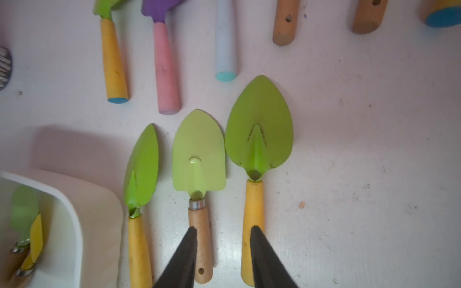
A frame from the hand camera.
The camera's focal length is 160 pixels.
> Tell me whether the blade near (141, 172) needs to go down or up in the image to reach the handle near (138, 251).
A) down
B) up
A
> Which side of the frame should the blade near (141, 172) be slid toward to align with the gripper?
A) left
B) right
B
> Where is the lime shovel near (260, 123) relative to the blade near (141, 172) in the image, left or right?
A) left
B) right
B
> To bring the blade near (141, 172) over to the lime shovel near (260, 123), does the robot need to move it down or up in the image?
A) up
B) down
A
> Does the handle near (138, 251) have to be shifted right or left in the frame to come in line with the gripper?
A) left
B) right
B
> Would the fingertips end up short of the blade near (141, 172) if the gripper moved forward exactly 3 in?
A) No
B) Yes
B
